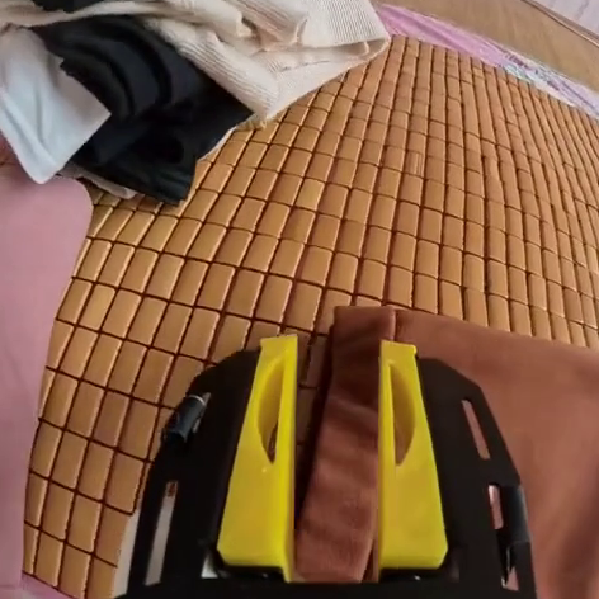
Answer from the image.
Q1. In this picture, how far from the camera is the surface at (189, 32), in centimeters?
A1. roughly 18.5 centimeters

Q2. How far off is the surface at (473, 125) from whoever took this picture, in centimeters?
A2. roughly 43.2 centimeters

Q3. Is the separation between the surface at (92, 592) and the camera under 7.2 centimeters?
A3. no

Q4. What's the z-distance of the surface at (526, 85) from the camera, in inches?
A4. roughly 21.2 inches

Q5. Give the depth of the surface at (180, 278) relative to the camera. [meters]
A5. roughly 0.292 meters

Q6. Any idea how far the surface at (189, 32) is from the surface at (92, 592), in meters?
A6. roughly 0.375 meters

